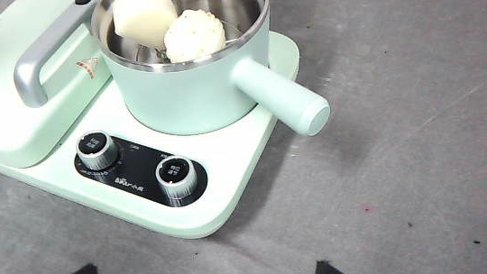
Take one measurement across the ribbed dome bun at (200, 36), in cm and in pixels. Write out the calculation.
True span ≈ 5.3 cm
Opposite edges: (164, 36), (225, 36)
Span in pixels = 225 - 164 = 61 px
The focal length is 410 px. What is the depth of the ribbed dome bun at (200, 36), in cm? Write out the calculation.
Distance from the camera = focal length × true span / span in pixels = 410 × 5.3 / 61 = 35.6 cm
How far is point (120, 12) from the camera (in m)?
0.364
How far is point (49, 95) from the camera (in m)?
0.386
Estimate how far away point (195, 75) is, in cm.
32.4
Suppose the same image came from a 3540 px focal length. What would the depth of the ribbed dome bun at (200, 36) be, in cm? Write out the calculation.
Distance from the camera = focal length × true span / span in pixels = 3540 × 5.3 / 61 = 307.6 cm
